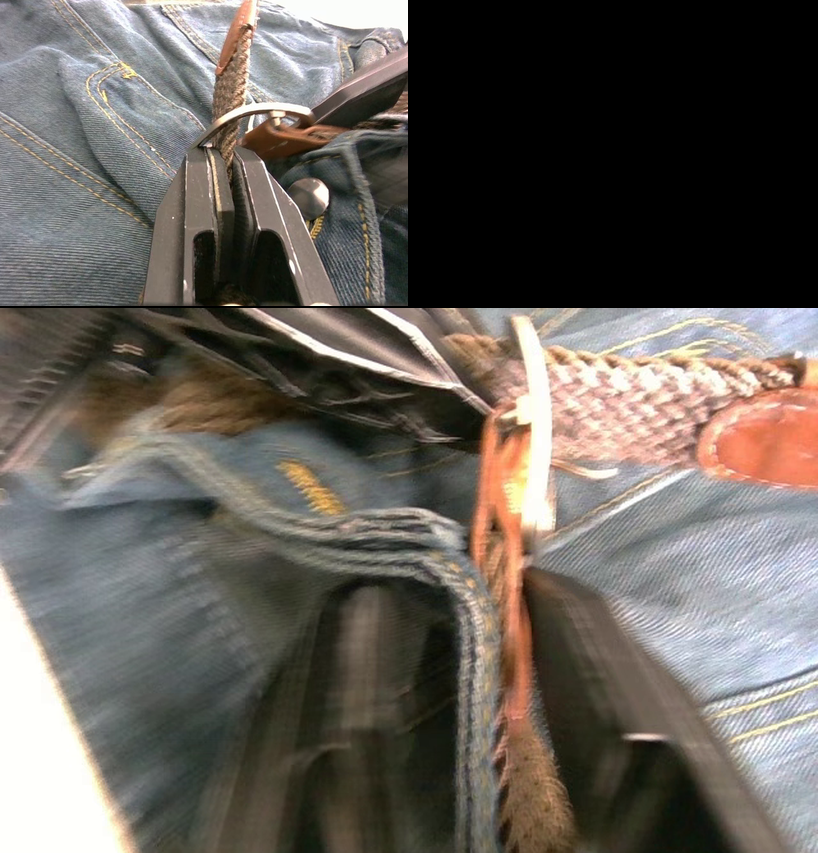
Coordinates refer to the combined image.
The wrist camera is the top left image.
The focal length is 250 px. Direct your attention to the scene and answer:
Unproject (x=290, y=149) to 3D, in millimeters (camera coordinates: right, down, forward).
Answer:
(36, 0, 102)

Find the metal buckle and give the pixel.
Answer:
[254,111]

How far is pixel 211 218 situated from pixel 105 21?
19.8cm

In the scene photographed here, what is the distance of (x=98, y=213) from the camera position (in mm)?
113

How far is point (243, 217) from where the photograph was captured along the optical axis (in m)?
0.06

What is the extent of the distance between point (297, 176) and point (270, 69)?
13.9cm

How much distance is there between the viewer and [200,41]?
22.3 cm

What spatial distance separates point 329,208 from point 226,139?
4.6cm

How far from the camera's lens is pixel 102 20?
0.646 ft

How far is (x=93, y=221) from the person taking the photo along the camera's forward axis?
0.364 ft

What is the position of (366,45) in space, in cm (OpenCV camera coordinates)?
(14.5, -9.2, 21.6)

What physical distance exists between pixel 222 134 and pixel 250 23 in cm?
3.7

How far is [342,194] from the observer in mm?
86

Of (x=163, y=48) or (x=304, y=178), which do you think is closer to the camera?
(x=304, y=178)

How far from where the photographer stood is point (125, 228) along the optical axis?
106 mm

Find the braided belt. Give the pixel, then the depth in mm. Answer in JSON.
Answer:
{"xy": [226, 101], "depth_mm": 83}

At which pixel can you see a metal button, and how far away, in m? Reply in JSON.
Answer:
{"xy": [307, 197], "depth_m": 0.091}

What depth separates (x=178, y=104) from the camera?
0.16 meters

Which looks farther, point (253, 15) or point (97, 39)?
point (97, 39)

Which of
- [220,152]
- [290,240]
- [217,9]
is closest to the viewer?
[290,240]
